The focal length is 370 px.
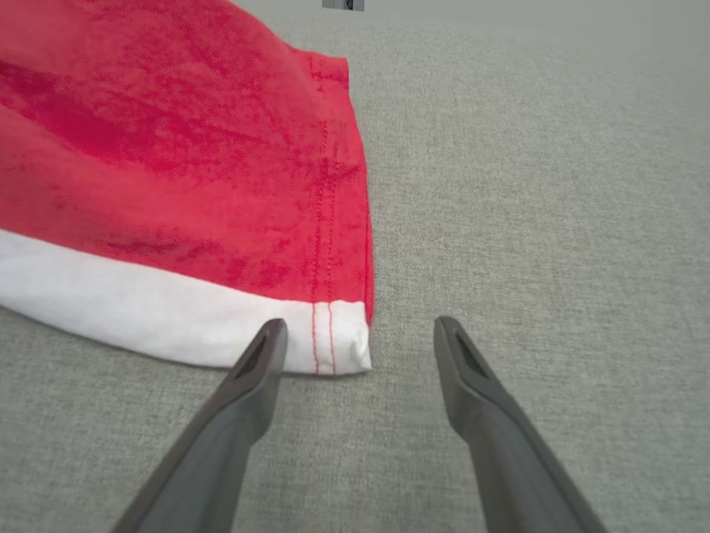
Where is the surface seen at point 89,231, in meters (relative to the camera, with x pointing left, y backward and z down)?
(0.090, -0.123, -0.012)

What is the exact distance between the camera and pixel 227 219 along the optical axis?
0.438ft

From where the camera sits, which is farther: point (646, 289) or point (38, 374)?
point (646, 289)

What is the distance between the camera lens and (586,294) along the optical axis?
13.1cm

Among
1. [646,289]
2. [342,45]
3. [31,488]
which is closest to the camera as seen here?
[31,488]

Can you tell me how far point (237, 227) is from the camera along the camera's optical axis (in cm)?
13.2

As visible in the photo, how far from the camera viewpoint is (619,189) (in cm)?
17.1

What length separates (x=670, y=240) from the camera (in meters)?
0.153

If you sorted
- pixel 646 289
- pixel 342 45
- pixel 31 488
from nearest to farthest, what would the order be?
1. pixel 31 488
2. pixel 646 289
3. pixel 342 45

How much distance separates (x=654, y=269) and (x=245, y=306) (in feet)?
0.512

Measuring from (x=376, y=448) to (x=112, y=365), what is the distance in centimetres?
8.3

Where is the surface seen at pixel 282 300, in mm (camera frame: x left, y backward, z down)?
(23, -118, 11)

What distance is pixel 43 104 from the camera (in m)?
0.145

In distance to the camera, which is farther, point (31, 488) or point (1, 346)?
point (1, 346)

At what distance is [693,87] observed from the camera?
9.68 inches

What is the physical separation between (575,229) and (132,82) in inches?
7.46

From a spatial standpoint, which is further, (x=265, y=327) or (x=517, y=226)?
(x=517, y=226)

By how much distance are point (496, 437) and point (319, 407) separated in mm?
53

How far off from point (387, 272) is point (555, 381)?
0.213ft

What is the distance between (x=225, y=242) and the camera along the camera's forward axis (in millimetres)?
126

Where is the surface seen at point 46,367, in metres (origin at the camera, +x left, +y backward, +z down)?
(0.095, -0.108, 0.031)

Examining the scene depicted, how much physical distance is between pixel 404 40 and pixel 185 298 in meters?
0.244

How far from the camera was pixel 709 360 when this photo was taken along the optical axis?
0.388ft
